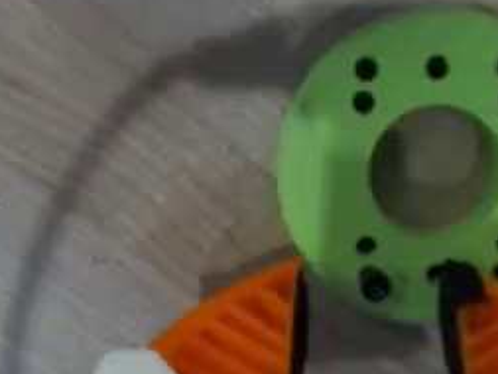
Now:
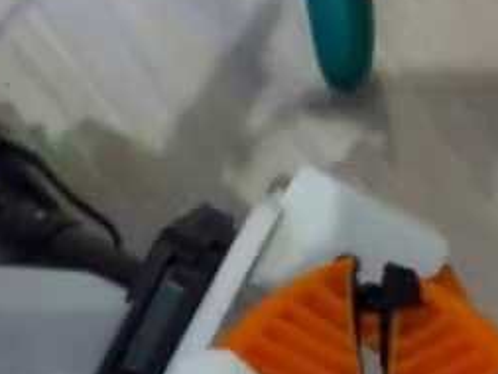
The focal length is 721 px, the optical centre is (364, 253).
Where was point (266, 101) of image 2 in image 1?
out of view
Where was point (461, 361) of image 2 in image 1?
on the gripper
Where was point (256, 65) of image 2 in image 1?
out of view
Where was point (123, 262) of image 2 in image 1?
out of view
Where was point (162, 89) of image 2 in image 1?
out of view
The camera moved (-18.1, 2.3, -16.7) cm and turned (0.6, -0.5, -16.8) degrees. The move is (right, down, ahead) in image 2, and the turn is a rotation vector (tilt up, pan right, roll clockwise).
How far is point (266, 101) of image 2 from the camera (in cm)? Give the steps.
Match in image 1: out of view, so can't triangulate
Estimated depth: about 38.5 cm
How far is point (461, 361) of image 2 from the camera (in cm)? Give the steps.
Match in image 1: it moves with the camera, so can't triangulate
Estimated depth: about 16.7 cm
